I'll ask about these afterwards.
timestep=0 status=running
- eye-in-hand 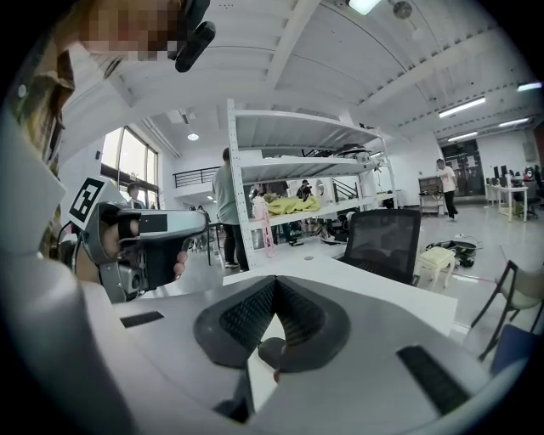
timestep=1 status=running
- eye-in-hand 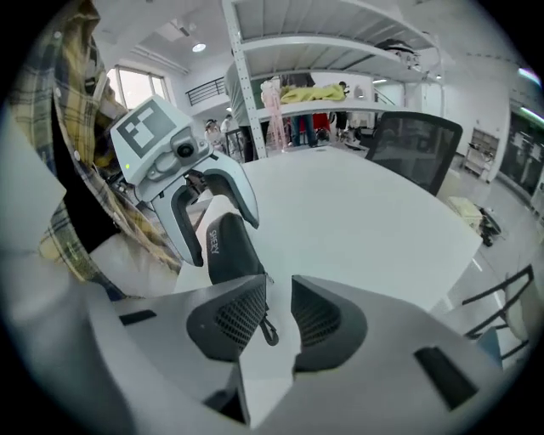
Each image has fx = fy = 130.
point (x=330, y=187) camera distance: 0.3 meters
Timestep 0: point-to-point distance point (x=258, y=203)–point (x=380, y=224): 0.8 meters
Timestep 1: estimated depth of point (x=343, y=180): 0.3 meters
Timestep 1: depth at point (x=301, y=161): 0.5 meters
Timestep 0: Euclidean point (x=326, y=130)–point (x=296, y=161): 0.7 meters
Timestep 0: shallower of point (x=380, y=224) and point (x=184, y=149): Point (x=380, y=224)
